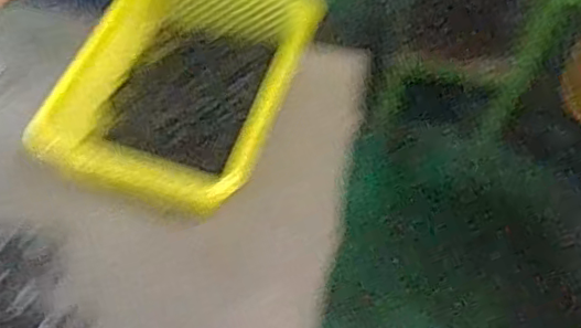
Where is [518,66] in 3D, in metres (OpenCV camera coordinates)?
(0.504, -0.213, 1.548)

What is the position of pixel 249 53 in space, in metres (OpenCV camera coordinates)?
(-0.058, -0.154, 0.938)

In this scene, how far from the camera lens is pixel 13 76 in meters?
0.996

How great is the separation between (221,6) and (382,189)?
2.884ft

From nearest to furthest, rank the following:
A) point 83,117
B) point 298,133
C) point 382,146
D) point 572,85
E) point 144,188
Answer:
point 144,188
point 83,117
point 298,133
point 572,85
point 382,146

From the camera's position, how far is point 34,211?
87.6 cm

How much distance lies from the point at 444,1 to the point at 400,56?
17.2 cm

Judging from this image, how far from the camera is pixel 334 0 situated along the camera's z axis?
74.42 inches

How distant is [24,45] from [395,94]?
3.207 ft

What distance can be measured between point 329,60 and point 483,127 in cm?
68.2

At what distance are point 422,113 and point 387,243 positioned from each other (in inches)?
13.41

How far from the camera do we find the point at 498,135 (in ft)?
5.331

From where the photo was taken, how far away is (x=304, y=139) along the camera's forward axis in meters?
1.112

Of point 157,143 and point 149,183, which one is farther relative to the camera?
point 157,143

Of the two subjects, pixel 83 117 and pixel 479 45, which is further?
pixel 479 45

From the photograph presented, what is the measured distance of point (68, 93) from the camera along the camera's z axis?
2.710 ft

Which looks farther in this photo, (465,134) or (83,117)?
(465,134)

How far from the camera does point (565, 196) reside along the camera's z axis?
1583 mm

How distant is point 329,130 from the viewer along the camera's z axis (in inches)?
43.57

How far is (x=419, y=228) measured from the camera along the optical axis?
5.589 feet

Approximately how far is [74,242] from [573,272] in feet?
3.972

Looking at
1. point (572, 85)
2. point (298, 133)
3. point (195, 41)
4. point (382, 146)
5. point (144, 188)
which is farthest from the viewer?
point (382, 146)

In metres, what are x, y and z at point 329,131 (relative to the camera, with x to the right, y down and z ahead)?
(0.062, -0.052, 1.107)
